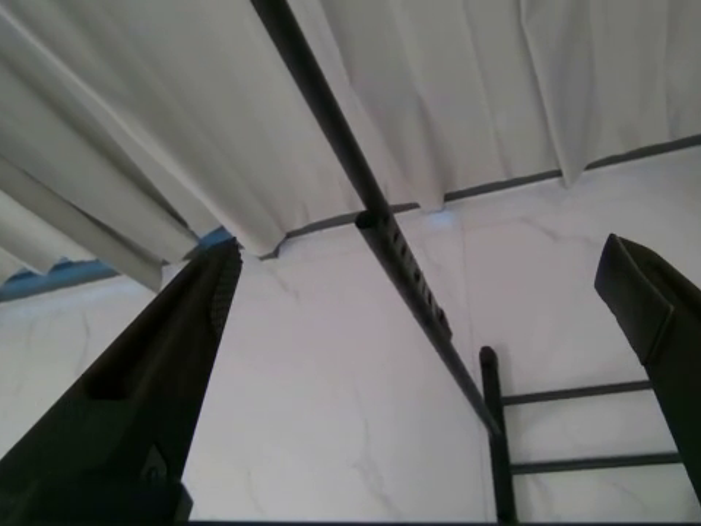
Q1. depth of pixel [367, 278]
[m] Digits only.
A1. 1.38

Q2. What distance separates pixel [241, 63] from the camera, in m? Digits only.
A2. 1.14

Q3. Which would the camera see as farther away: pixel [145, 138] or pixel [263, 158]?
A3. pixel [263, 158]

Q4. How far are pixel [145, 138] and pixel [263, 158] from each other, in m? Digits only.
A4. 0.31

Q5. How far does pixel [446, 234] lie from the point of view of this shot, in m? Digits only.
A5. 1.35

